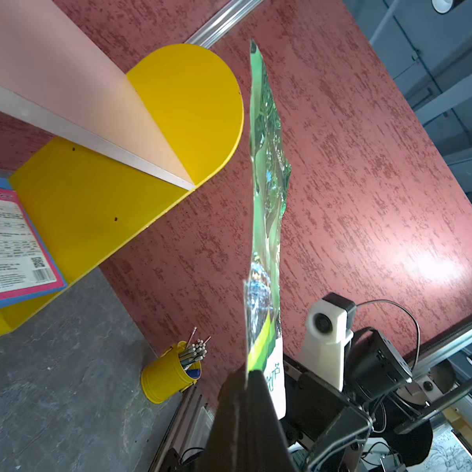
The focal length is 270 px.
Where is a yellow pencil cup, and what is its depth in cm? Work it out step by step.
Location: (165, 379)
Edge pixels: (158, 359), (182, 391)
Apparent span = √((182 − 158)² + (391 − 359)²) = 40 px
Physical span ≈ 9.2 cm
Distance from the camera = focal length × physical span / apparent span = 270 × 9.2 / 40 = 62.1 cm
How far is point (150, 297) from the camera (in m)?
0.809
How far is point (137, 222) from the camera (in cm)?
41.8
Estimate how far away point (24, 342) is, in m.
0.467
